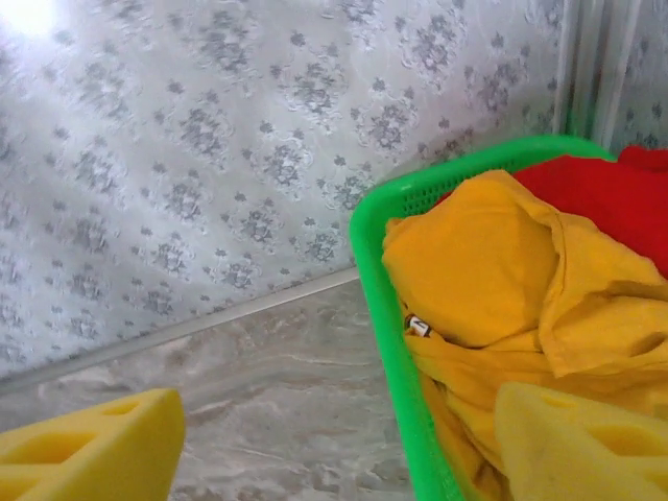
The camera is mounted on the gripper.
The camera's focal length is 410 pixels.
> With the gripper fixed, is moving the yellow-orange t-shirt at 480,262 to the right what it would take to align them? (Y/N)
N
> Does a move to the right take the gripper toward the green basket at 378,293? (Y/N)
Y
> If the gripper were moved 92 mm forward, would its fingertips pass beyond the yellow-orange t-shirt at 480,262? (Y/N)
N
